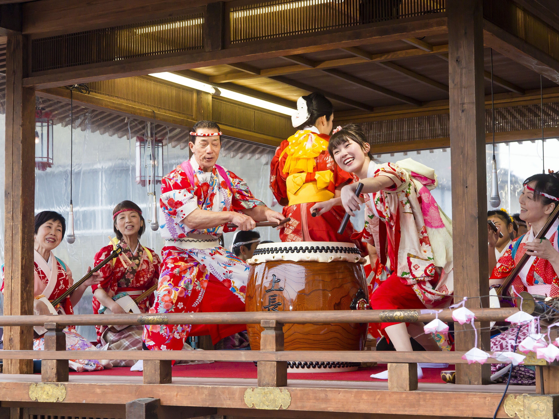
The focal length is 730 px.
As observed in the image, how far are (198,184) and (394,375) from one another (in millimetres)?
1923

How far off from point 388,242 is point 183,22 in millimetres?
1632

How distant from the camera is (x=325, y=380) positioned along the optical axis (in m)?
3.20

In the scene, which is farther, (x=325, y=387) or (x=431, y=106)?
(x=431, y=106)

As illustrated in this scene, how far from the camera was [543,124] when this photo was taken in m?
6.39

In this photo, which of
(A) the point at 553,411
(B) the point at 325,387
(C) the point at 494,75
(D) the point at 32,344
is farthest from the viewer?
(C) the point at 494,75

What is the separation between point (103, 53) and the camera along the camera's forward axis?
4.18 m

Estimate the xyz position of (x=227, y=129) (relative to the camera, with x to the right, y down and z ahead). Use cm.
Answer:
(-46, -71, 641)

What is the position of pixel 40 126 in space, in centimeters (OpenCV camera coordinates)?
(-194, -67, 587)

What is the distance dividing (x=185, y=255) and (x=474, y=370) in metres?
1.83

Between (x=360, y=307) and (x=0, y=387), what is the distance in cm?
181

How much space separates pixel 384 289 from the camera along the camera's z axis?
3.54 m

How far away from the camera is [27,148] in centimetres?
425

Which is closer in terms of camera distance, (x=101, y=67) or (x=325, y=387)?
(x=325, y=387)

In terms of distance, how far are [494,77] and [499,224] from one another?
4.25 feet

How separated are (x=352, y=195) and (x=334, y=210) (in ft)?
3.04

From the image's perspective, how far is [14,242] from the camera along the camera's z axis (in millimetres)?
4197

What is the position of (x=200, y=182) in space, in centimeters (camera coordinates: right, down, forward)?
(-46, -16, 426)

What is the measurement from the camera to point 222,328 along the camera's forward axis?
4339mm

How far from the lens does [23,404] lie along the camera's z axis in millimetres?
3605

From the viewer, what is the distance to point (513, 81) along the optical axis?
6197 mm

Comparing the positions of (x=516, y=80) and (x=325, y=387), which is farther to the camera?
(x=516, y=80)

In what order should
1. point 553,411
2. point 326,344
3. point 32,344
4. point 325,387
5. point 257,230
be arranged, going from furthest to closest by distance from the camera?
point 257,230
point 32,344
point 326,344
point 325,387
point 553,411
